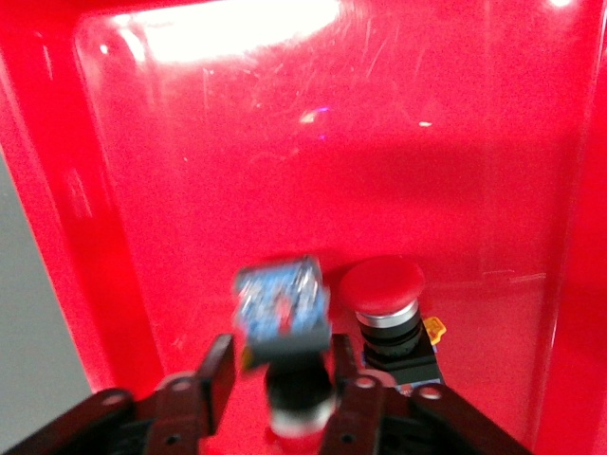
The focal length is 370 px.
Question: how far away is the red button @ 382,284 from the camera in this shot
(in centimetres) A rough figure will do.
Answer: 17

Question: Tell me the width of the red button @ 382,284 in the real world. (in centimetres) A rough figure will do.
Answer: 4

